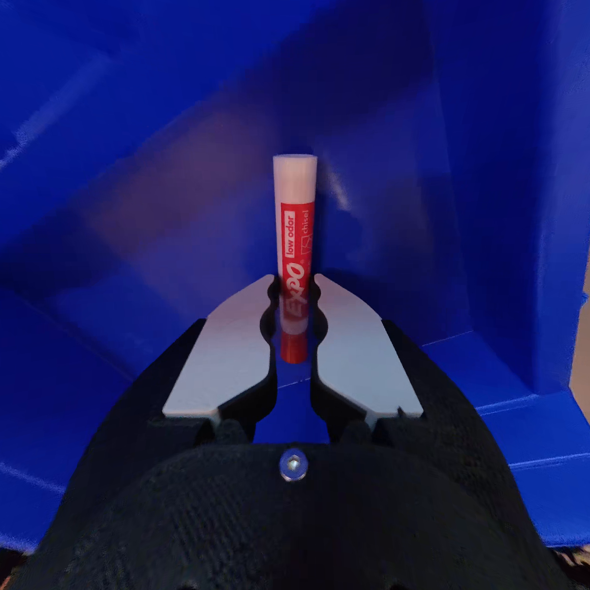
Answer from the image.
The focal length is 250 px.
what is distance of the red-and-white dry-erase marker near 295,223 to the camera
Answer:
11.0 centimetres
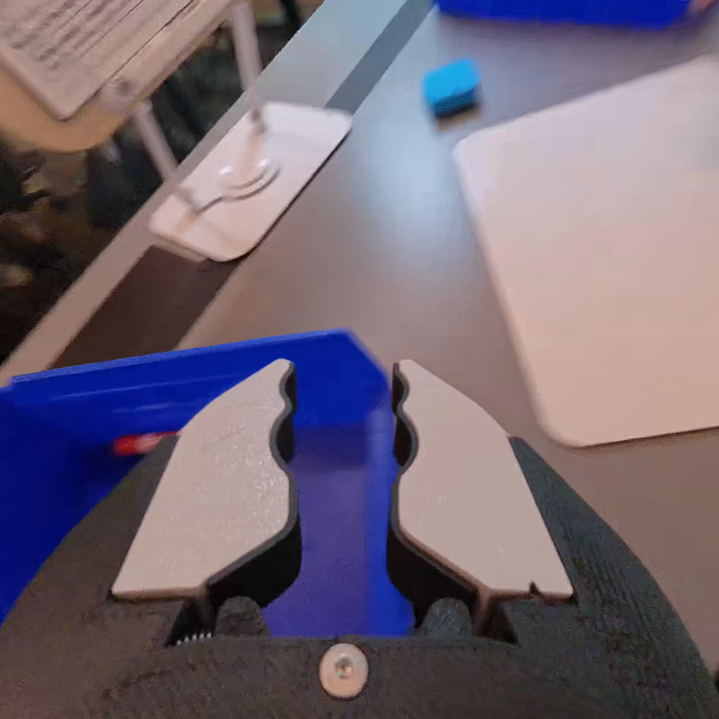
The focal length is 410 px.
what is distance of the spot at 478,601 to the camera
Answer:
6.1 centimetres
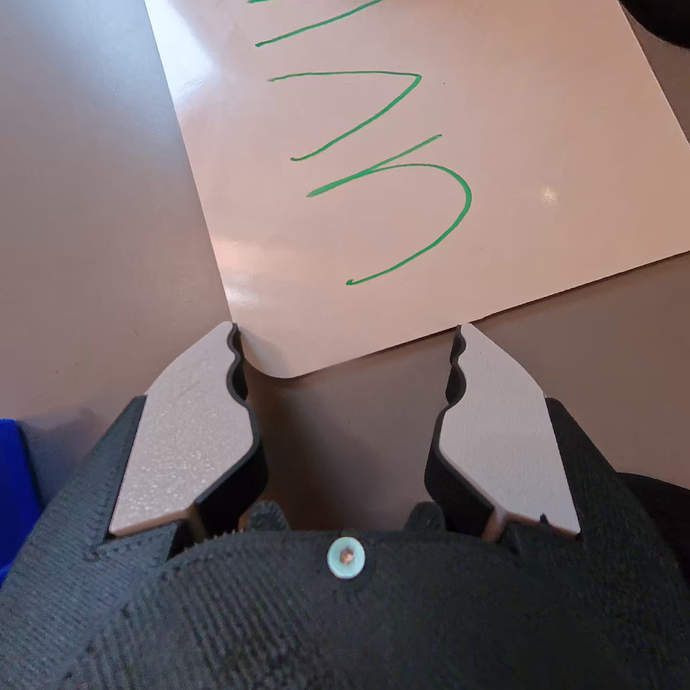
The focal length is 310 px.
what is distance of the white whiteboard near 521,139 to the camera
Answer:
15.1 centimetres
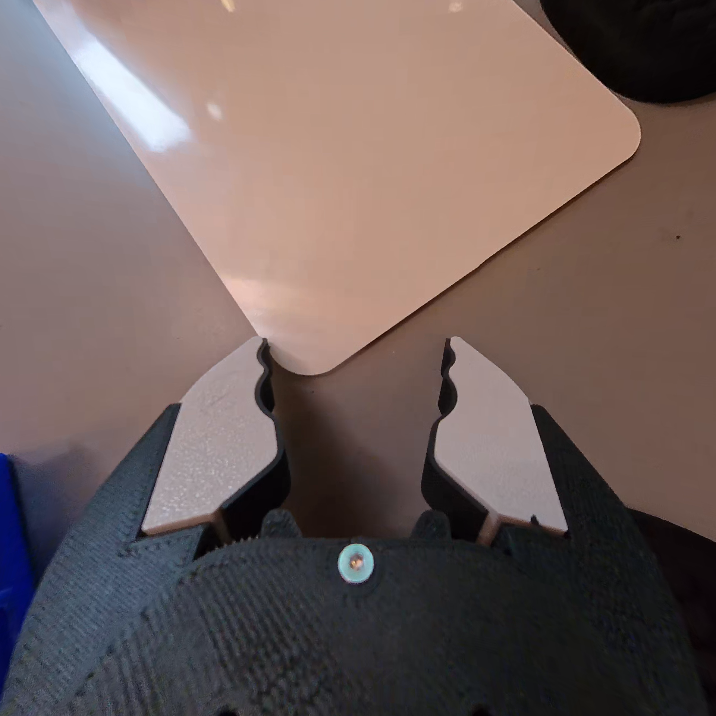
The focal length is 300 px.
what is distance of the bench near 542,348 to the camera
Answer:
14.3 centimetres
